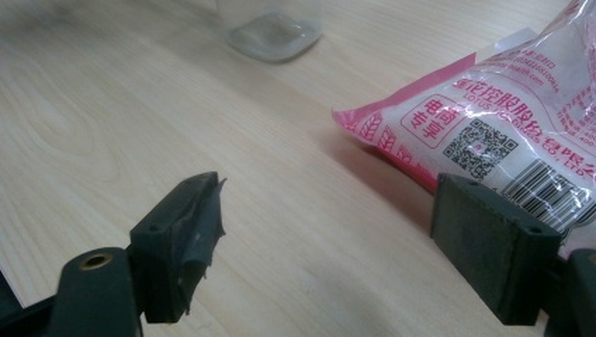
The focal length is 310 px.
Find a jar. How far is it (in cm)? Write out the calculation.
Location: (271, 27)
Edge pixels: (225, 30), (321, 30)
Apparent span = 321 − 225 = 96 px
Physical span ≈ 8.4 cm
Depth = focal length × physical span ÷ apparent span = 310 × 8.4 ÷ 96 = 27.1 cm
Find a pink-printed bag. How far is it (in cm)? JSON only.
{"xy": [489, 122], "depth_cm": 12.4}
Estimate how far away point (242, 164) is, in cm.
18.3
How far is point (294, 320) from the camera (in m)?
0.13
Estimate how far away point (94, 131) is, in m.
0.20
